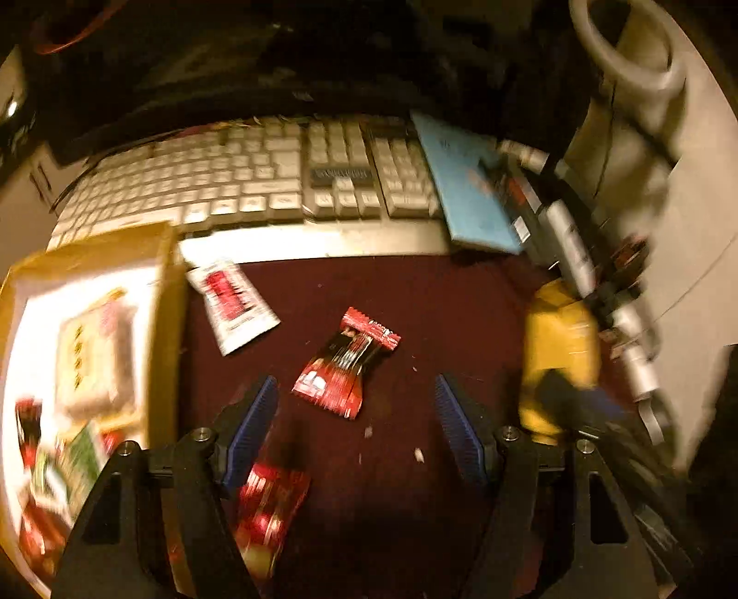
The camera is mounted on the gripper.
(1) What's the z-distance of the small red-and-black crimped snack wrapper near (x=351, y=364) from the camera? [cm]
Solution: 15.2 centimeters
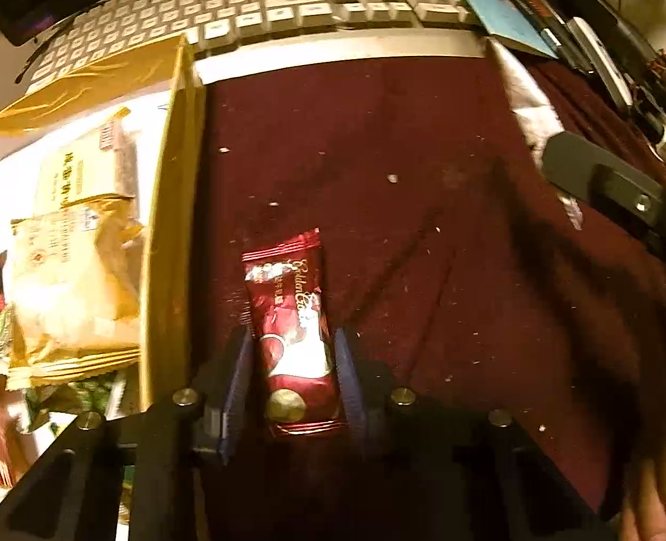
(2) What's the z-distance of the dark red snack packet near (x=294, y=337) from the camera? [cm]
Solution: 12.1 centimeters
